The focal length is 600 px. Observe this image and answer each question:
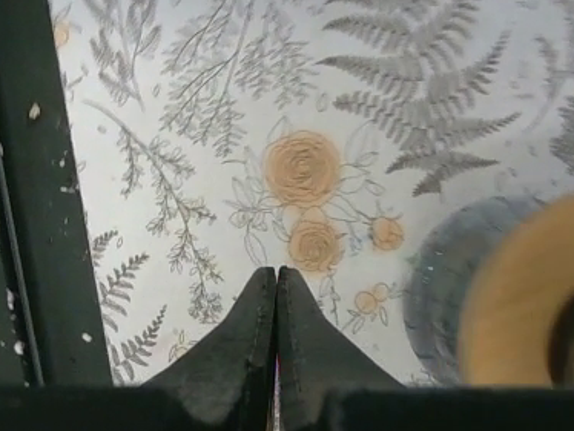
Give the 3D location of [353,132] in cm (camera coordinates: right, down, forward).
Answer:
(3.5, -4.3, 31.3)

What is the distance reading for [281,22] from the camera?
0.302 metres

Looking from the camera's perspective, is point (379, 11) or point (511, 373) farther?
point (379, 11)

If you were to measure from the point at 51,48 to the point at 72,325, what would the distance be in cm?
14.2

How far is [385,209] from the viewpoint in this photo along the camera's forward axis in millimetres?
321

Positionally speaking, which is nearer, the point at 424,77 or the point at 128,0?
the point at 128,0

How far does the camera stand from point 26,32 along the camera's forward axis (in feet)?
0.960

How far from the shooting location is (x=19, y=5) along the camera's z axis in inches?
11.43

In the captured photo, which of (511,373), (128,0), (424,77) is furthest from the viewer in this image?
(424,77)

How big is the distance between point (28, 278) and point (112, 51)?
0.124 m

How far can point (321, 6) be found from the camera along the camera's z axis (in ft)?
0.993

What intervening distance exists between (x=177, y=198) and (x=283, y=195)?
0.055 m

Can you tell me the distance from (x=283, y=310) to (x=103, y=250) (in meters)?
0.218

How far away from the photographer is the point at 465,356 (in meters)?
0.223

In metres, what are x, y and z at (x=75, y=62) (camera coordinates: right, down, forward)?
(-0.104, -0.076, 0.294)

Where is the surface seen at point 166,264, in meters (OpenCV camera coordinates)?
(-0.063, 0.025, 0.313)

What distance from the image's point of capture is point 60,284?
31.0cm

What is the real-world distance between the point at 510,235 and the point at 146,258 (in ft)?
0.589

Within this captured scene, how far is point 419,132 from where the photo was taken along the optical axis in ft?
1.040

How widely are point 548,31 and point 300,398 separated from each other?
304 millimetres

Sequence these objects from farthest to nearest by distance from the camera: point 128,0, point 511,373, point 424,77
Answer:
1. point 424,77
2. point 128,0
3. point 511,373

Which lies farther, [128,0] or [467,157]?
[467,157]

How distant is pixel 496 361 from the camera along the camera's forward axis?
220mm
